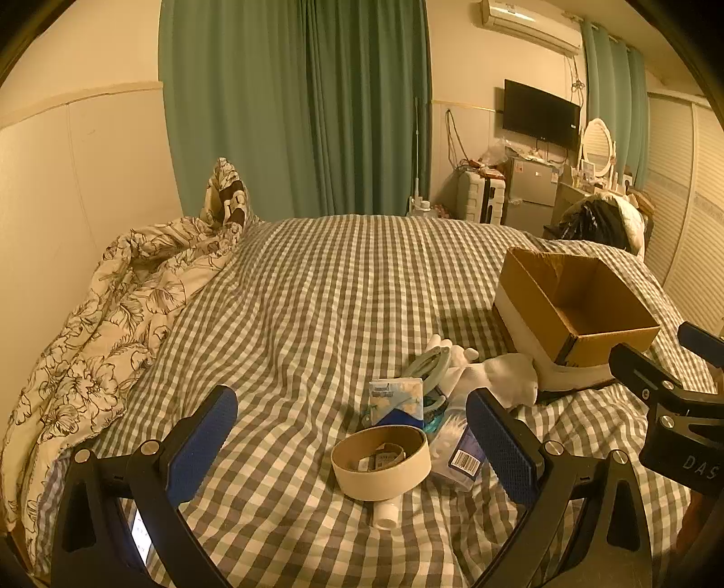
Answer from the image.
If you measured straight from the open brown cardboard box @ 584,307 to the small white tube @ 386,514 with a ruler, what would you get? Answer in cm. 48.1 cm.
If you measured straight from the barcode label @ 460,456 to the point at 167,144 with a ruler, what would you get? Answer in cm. 94.4 cm.
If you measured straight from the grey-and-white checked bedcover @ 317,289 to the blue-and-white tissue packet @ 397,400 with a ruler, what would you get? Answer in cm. 26.1 cm.
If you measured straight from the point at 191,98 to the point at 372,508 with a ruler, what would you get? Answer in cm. 115.1 cm.
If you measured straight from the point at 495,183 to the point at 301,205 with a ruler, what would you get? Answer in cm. 132.9 cm.
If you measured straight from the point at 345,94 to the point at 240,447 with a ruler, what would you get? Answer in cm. 232.2 cm.
